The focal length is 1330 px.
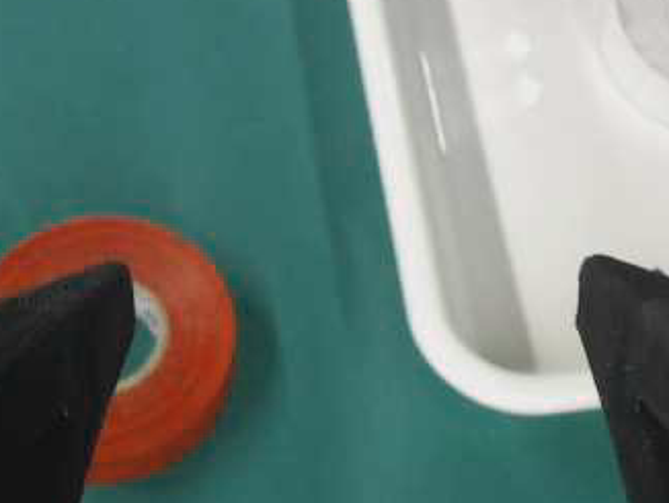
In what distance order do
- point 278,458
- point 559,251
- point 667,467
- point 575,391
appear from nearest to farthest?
point 667,467 < point 575,391 < point 278,458 < point 559,251

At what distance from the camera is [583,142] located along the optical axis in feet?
1.418

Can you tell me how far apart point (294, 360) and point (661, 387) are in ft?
0.886

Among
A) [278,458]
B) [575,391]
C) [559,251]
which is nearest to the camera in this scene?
[575,391]

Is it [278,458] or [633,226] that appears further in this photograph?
[633,226]

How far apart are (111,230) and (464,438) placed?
0.387ft

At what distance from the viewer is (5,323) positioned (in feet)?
0.414

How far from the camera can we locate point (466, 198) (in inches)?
16.48

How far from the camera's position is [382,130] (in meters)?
0.384

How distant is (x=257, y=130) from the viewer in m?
0.428

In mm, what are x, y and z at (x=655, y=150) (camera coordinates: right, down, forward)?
(105, -33, 433)

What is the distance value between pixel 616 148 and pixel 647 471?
0.312m

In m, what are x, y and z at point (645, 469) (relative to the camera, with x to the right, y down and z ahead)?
(0.031, 0.022, 0.131)

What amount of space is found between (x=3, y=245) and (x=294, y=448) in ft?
0.355

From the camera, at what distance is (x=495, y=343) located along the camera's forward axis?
394 mm

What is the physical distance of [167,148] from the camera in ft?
1.386

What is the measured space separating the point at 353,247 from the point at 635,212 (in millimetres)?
91

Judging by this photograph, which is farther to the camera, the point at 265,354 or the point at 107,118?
the point at 107,118

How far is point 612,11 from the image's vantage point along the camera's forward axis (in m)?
0.438

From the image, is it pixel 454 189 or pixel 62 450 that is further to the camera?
pixel 454 189

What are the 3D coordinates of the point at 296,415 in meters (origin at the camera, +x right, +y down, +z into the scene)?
(-0.011, 0.047, 0.380)

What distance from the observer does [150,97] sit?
1.418 feet

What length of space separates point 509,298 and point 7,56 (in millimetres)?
181
